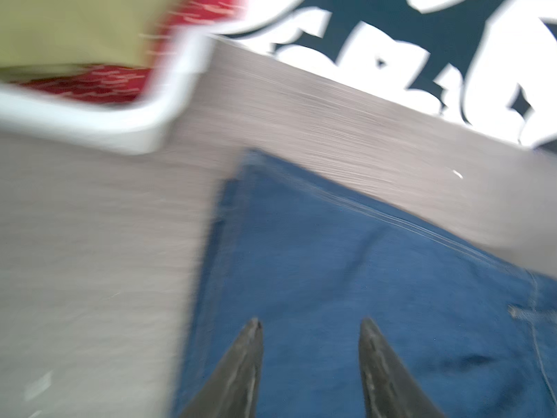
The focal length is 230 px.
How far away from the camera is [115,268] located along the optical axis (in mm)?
223

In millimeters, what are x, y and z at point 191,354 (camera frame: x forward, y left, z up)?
(214, 72, -116)

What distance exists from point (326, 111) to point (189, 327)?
0.998ft

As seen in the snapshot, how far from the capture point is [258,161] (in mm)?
287

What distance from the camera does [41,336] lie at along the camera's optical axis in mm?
201

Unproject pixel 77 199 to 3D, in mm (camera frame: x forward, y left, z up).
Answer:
(234, 178, 8)

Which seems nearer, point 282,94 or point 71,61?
point 71,61

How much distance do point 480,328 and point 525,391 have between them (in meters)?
0.08

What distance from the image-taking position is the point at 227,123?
0.29 metres

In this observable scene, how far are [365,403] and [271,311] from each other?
0.16 m

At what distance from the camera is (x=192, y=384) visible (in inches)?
8.20

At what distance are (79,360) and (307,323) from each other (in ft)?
0.60

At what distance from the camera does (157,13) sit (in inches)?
7.30

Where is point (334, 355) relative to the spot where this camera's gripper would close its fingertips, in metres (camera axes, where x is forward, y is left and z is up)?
(0.140, -0.047, -0.090)

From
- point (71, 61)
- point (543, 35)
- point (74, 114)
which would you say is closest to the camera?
point (74, 114)

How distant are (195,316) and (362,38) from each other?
0.41 m

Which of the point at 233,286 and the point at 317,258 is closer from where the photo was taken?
the point at 233,286

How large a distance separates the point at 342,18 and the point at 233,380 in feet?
1.35

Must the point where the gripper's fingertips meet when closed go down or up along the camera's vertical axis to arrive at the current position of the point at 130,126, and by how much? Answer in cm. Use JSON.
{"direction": "up", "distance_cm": 9.7}

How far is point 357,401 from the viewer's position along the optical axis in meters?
0.23

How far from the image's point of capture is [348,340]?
0.24 m

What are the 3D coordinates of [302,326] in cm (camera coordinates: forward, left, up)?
(23.7, -2.6, -11.0)

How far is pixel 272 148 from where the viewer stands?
0.30 metres

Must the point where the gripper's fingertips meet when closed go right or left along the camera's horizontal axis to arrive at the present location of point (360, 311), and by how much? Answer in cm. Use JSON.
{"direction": "right", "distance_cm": 8.1}

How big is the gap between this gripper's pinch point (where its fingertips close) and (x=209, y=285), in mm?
158

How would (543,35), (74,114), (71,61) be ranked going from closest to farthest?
(74,114) → (71,61) → (543,35)

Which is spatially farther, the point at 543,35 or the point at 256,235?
the point at 543,35
